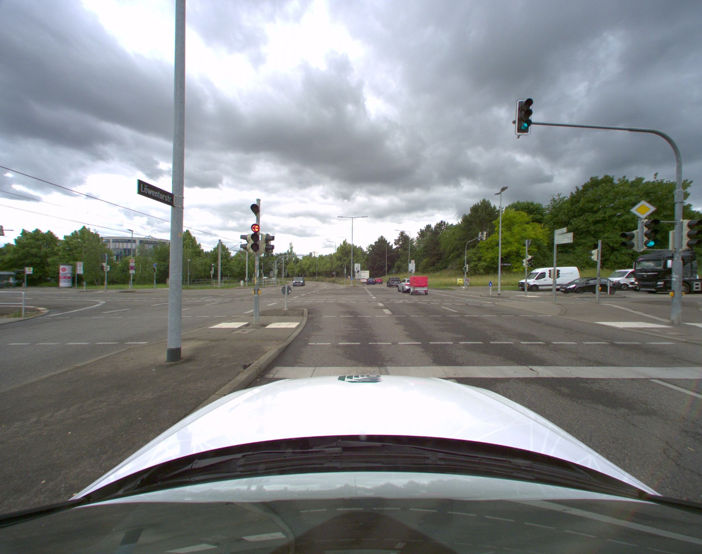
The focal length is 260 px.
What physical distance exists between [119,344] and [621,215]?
59.6 metres

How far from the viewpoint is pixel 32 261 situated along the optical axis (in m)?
51.6

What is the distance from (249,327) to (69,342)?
403 cm

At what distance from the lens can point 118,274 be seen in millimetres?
54345

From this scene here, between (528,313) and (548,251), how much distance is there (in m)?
43.6

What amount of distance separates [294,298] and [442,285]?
26.9 meters

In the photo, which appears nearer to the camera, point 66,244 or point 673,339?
point 673,339

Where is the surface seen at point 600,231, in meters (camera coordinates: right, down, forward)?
(39.41, -6.98, 42.40)

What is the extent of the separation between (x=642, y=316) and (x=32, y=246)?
282 feet

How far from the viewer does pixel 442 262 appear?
68.8 m

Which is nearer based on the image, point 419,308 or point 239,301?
point 419,308

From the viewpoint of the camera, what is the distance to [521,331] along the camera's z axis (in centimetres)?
712

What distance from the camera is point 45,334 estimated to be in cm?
740

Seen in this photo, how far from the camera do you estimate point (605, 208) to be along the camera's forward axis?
41908mm

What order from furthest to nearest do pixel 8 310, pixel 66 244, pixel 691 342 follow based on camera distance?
pixel 66 244 → pixel 8 310 → pixel 691 342

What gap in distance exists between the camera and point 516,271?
1825 inches

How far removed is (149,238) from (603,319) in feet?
297

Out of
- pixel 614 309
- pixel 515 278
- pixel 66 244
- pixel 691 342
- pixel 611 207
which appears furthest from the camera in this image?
pixel 66 244

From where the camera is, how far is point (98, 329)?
8.02 metres

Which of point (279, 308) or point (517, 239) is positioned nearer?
point (279, 308)

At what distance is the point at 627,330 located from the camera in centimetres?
715

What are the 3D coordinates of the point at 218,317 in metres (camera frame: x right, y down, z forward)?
(-5.33, 1.60, 10.21)

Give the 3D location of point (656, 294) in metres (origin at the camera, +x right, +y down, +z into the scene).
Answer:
(23.27, 1.46, 20.32)
